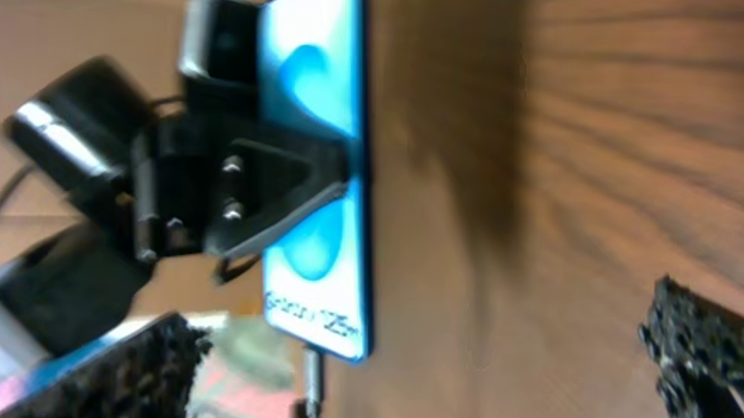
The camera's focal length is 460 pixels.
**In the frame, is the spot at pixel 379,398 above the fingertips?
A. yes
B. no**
B.

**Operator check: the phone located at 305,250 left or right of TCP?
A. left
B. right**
A.

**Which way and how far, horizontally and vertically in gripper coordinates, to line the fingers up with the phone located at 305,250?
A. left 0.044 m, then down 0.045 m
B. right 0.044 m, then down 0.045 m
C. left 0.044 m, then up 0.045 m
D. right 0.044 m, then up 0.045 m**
A.

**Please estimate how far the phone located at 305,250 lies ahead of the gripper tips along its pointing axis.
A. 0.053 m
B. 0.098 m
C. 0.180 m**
B.

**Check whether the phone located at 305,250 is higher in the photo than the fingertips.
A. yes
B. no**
A.

